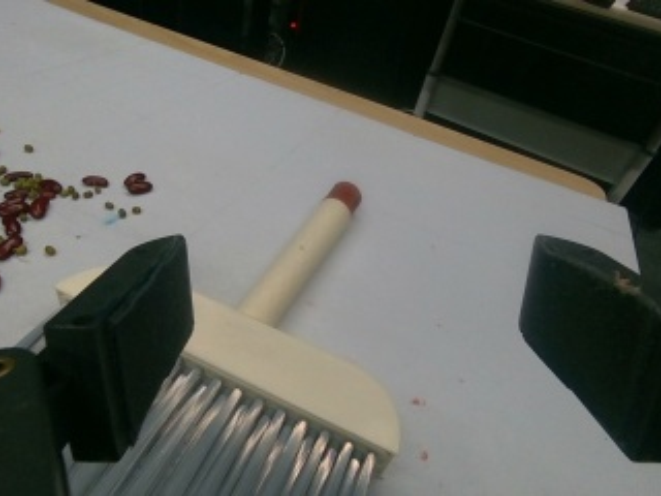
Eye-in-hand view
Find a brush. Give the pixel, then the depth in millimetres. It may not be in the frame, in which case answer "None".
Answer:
(298, 350), 193 millimeters
